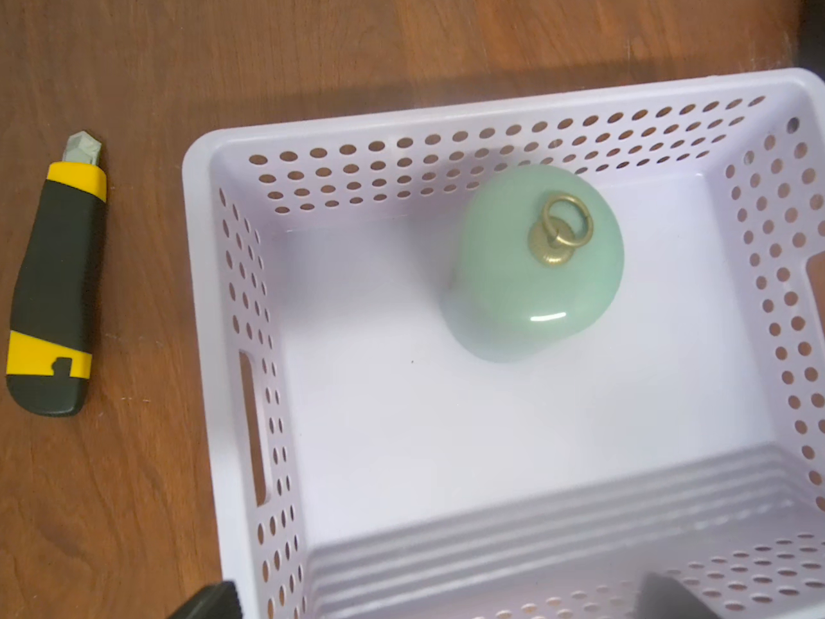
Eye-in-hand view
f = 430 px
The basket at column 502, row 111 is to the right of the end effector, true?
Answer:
yep
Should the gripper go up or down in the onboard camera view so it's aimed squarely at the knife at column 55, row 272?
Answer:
up
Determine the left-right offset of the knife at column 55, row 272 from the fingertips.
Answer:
left 22.3 cm
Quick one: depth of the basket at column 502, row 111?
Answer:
around 21.8 cm
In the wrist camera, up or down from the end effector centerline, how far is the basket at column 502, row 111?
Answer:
up 8.8 cm
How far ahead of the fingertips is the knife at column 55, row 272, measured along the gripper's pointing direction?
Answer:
around 17.7 cm
